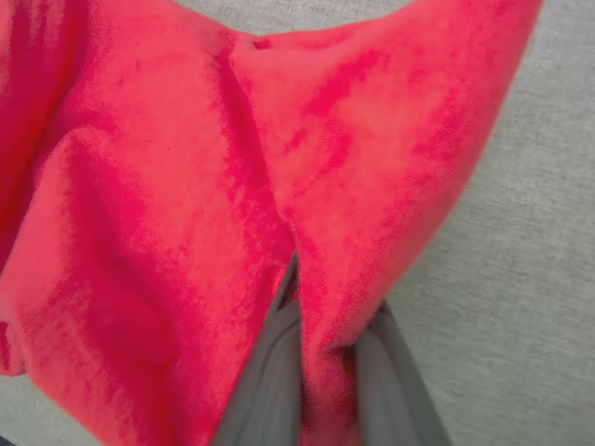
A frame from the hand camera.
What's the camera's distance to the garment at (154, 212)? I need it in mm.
168 millimetres
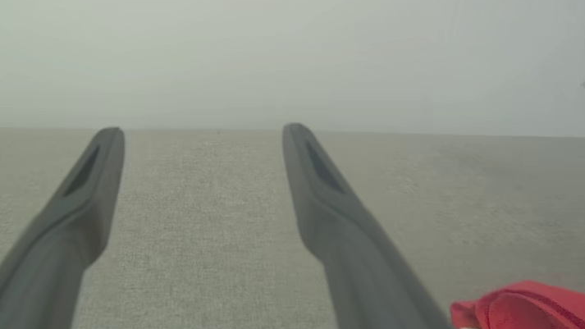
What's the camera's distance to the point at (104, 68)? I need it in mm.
563 millimetres
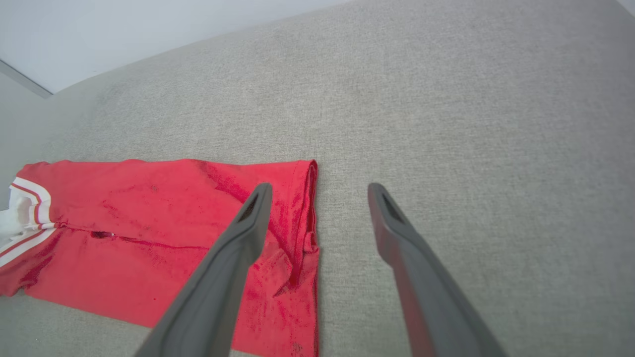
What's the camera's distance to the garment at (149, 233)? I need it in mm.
216 millimetres
